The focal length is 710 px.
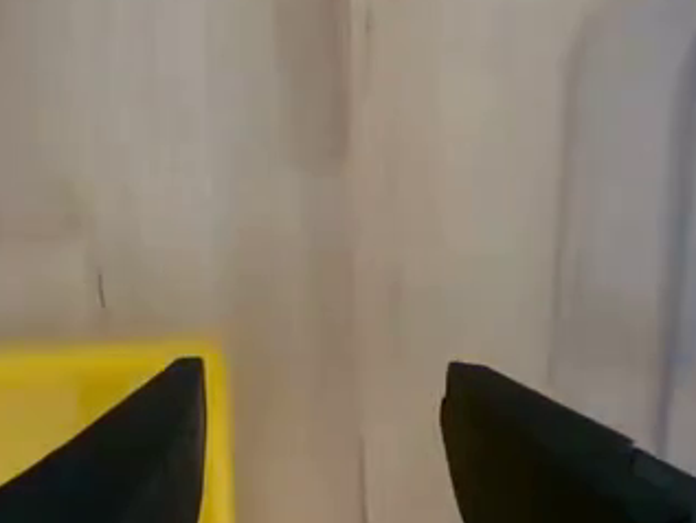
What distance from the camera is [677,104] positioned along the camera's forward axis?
25.6cm

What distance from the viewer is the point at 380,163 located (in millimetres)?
246

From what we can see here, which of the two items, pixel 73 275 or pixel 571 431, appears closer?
pixel 571 431

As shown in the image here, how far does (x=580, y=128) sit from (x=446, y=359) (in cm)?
9.1

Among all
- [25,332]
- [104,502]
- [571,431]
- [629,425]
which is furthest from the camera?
[629,425]

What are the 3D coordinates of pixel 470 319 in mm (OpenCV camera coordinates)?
(41, 20, 251)

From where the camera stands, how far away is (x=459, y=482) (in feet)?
0.33

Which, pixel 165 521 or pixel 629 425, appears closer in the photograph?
pixel 165 521

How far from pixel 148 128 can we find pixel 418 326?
11.4cm

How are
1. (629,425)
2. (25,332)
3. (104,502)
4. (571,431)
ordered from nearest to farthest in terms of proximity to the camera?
(104,502) < (571,431) < (25,332) < (629,425)

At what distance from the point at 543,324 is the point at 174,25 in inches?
6.38

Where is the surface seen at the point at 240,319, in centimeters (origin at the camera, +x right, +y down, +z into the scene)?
(-3.7, 2.0, 24.2)

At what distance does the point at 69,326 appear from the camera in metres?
0.24

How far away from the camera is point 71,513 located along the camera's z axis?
5.9 centimetres

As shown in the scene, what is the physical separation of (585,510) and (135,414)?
4.9cm

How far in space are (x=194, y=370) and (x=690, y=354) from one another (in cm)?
21.3

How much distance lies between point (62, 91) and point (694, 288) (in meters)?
0.23

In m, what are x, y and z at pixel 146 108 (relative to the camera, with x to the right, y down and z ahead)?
(-0.069, -0.052, 0.236)

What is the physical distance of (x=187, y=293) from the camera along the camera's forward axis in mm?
240

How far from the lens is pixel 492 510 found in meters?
0.09

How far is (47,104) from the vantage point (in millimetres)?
232

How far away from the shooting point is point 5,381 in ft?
0.77

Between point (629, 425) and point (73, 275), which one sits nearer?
point (73, 275)
